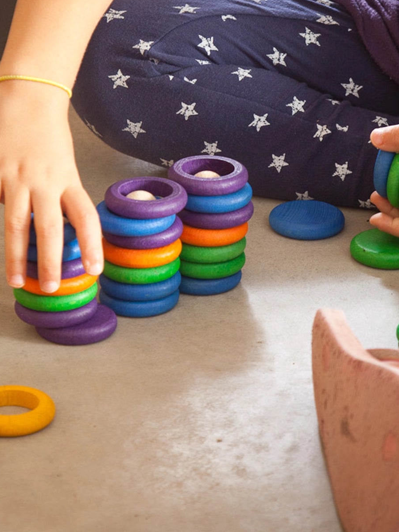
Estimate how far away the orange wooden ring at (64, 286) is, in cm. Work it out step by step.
Edges: (18, 288), (95, 283)
True size ~ 4.3 cm
Size in pixels = sqrt((95 - 18)**2 + (288 - 283)**2) = 77 px
Focal length ~ 2350 px
Distance = focal length * true size / size in pixels = 2350 * 4.3 / 77 = 131.2 cm
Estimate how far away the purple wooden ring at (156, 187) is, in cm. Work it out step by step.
Edges: (104, 198), (187, 198)
True size ~ 4.7 cm
Size in pixels = 187 - 104 = 83 px
Distance = focal length * true size / size in pixels = 2350 * 4.7 / 83 = 133.1 cm
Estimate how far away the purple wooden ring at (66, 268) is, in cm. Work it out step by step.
Edges: (26, 271), (84, 268)
True size ~ 3.2 cm
Size in pixels = sqrt((84 - 26)**2 + (271 - 268)**2) = 58 px
Distance = focal length * true size / size in pixels = 2350 * 3.2 / 58 = 129.7 cm
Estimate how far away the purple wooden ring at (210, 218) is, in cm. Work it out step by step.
Edges: (178, 217), (253, 211)
True size ~ 4.4 cm
Size in pixels = sqrt((253 - 178)**2 + (217 - 211)**2) = 75 px
Distance = focal length * true size / size in pixels = 2350 * 4.4 / 75 = 137.9 cm
